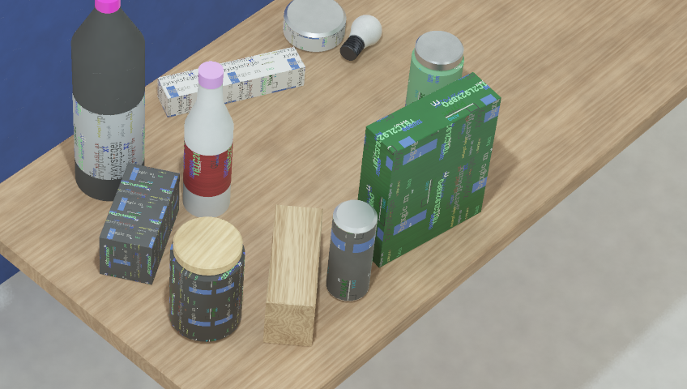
Q: dist the bottle seen at [208, 147] to the jar seen at [206, 279]?
A: 0.7 ft
Q: depth of the bottle seen at [208, 147]
A: 8.5 ft
Q: From the viewpoint of this shot, is the can seen at [314, 24] under 5 ft away? Write 1 for yes and 0 for no.
A: 0
Q: How far does the camera sit from the jar seen at [206, 279]?
A: 8.0 ft
Q: Looking at this photo, is point [471, 314] or point [191, 164] farther from where the picture was taken?
A: point [471, 314]
Q: Is point [636, 175] more in the foreground than point [558, 189]? Write 1 for yes and 0 for no.
A: 0
